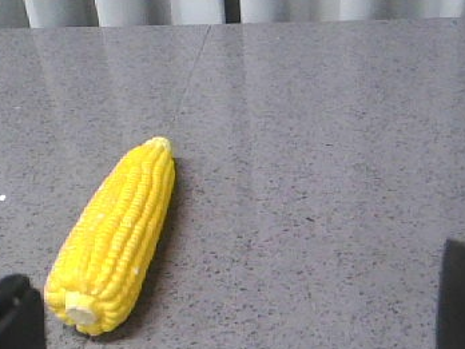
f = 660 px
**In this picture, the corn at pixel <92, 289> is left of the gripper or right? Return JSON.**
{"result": "left"}

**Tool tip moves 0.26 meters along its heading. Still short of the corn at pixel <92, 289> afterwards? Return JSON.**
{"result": false}

